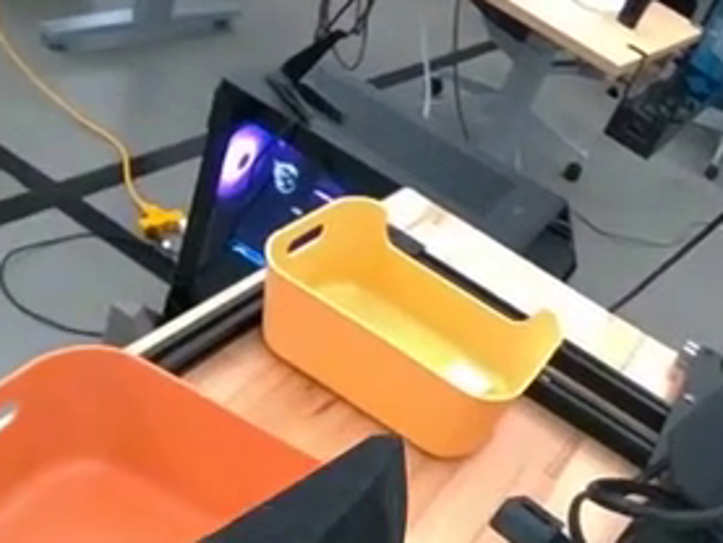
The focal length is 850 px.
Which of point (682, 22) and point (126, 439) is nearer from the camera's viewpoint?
point (126, 439)

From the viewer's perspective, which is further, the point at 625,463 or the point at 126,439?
the point at 625,463

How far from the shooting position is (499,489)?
58.2cm

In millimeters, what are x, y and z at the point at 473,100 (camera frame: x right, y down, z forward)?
(408, -608, 3049)

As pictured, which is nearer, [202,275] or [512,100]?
[202,275]

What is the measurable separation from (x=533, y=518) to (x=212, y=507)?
0.18 m

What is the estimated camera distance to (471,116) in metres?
2.86

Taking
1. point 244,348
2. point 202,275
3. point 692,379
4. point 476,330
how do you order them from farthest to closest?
point 202,275 → point 692,379 → point 476,330 → point 244,348

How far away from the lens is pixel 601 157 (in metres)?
3.29

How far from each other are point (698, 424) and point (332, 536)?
32.4 cm

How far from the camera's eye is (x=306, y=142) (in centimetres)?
130.1

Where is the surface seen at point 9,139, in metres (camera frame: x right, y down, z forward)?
(-0.815, -0.306, 2.250)

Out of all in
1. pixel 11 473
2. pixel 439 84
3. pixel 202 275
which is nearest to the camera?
pixel 11 473

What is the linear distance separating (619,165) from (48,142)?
203.4 centimetres

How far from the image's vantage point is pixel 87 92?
2.54 metres

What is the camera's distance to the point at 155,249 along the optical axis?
6.846 ft

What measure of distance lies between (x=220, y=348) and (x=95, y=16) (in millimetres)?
2393

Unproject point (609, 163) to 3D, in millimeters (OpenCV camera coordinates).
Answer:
(984, -434, 3279)

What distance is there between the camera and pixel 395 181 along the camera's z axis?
1.24 metres

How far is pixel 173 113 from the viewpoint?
8.514ft

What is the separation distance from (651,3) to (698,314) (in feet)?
3.24

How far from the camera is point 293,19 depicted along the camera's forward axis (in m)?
3.40

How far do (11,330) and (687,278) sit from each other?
6.625ft
